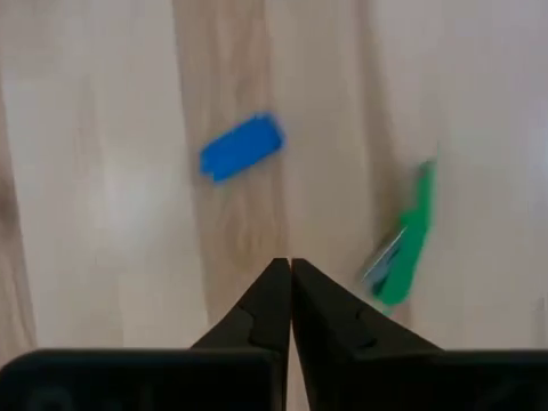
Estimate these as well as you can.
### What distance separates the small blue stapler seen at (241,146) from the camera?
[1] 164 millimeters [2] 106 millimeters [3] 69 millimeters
[1] 164 millimeters

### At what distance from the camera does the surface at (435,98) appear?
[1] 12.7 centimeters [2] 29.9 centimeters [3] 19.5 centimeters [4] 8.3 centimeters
[3] 19.5 centimeters

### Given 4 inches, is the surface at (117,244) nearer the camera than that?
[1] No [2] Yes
[1] No

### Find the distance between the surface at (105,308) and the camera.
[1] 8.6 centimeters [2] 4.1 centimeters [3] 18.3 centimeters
[3] 18.3 centimeters

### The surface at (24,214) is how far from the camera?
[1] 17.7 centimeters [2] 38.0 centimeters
[1] 17.7 centimeters

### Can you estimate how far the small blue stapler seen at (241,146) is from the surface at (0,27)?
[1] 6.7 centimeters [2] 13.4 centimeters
[2] 13.4 centimeters

